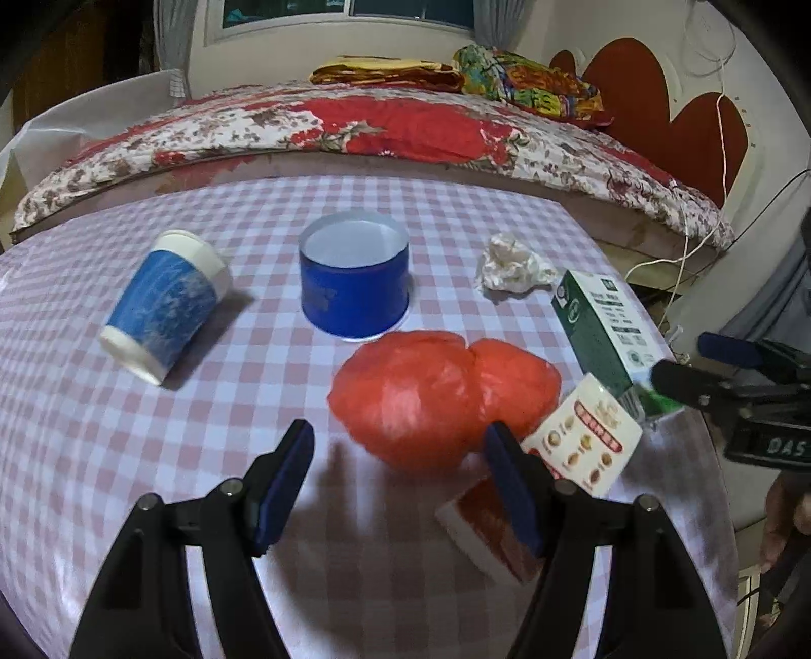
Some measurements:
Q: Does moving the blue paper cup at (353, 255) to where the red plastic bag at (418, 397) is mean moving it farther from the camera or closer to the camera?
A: Closer
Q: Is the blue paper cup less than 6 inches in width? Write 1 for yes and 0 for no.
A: 1
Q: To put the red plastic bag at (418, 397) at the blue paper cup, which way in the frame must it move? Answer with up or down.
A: Up
